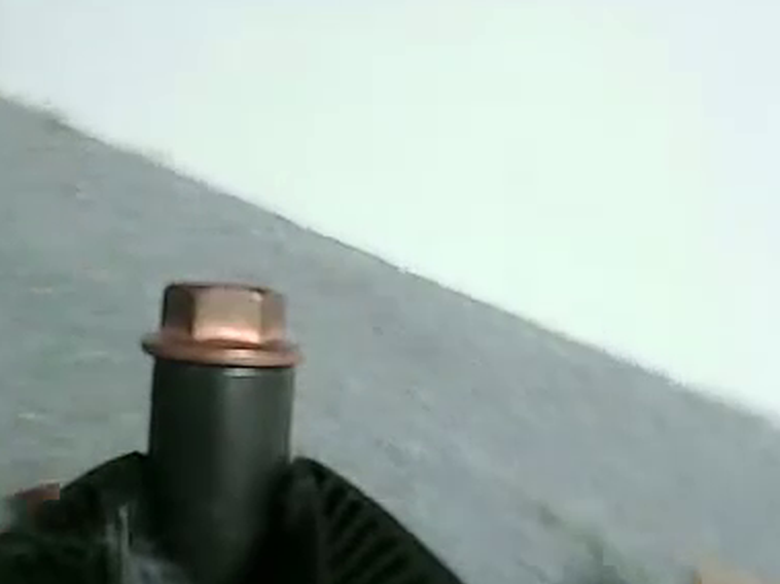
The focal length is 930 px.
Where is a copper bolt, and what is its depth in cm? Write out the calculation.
Pixel: (225, 323)
Endpoints: (160, 320), (284, 328)
Apparent size = sqrt((284 - 160)**2 + (328 - 320)**2) = 124 px
True size ~ 1.6 cm
Distance = focal length * true size / apparent size = 930 * 1.6 / 124 = 12.0 cm
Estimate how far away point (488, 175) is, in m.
0.457
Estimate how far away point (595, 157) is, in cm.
44.1
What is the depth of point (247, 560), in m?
0.118
